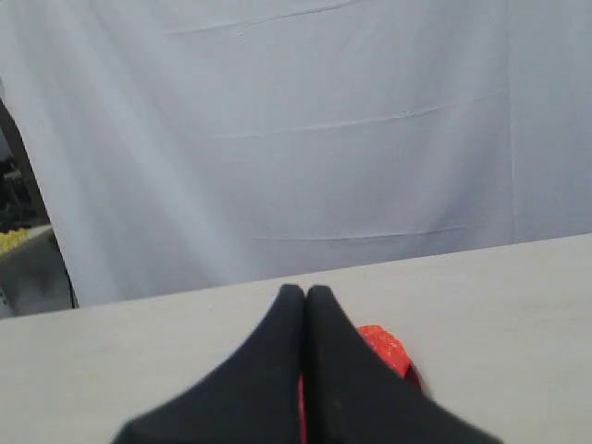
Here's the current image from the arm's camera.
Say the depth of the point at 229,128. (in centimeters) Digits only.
99.7
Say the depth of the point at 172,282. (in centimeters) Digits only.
108.0
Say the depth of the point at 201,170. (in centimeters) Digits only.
102.7
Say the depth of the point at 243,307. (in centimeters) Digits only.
69.8
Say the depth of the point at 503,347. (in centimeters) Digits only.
45.7
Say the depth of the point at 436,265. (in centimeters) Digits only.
65.7
